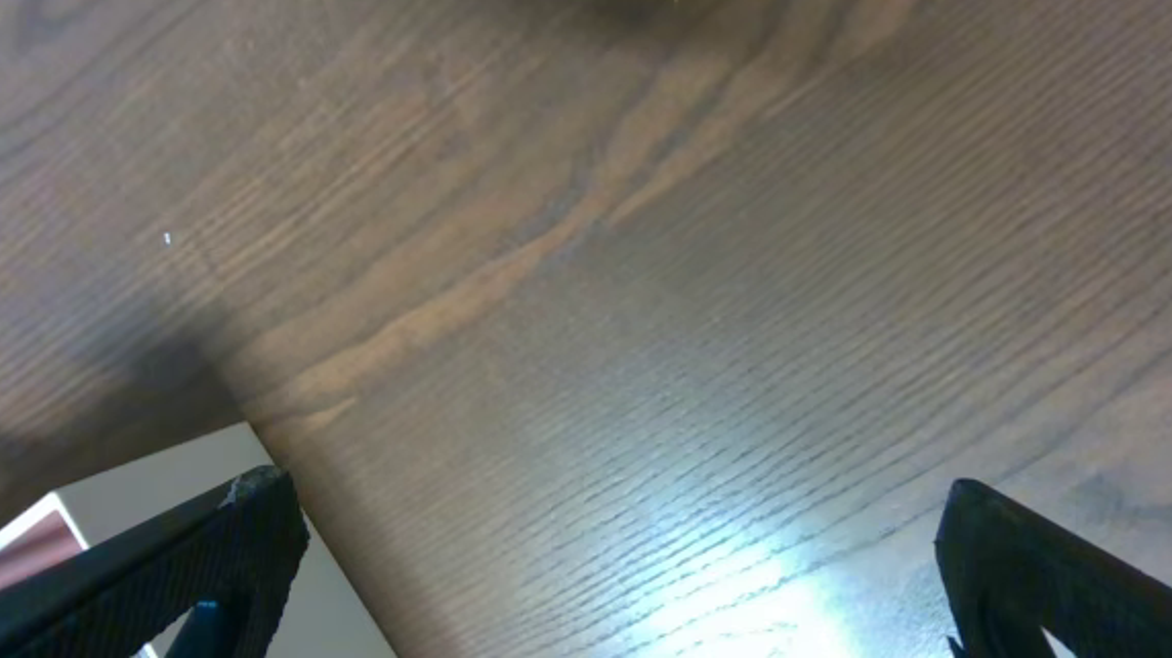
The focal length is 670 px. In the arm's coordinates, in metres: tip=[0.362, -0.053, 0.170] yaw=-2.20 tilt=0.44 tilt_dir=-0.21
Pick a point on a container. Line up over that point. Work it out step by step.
Container: at (103, 505)
Going straight down, the gripper lands at: (696, 359)
Error right in the image ≈ -0.203 m
Error up in the image ≈ -0.047 m
Image right, in the arm's axes = (cos(yaw), sin(yaw)) = (cos(-2.20), sin(-2.20)) = (-0.589, -0.808)
Image up, in the arm's axes = (-sin(yaw), cos(yaw)) = (0.808, -0.589)
Move = error right · image right + error up · image up = -0.203 · (-0.589, -0.808) + (-0.047) · (0.808, -0.589) = (0.082, 0.192) m
New position = tip + move = (0.362, -0.053) + (0.082, 0.192) = (0.444, 0.139) m
Distance to move = √(0.082² + 0.192²) = 0.209 m
Already lined up (within 0.02 m)? 0.209 ≥ 0.02, so no
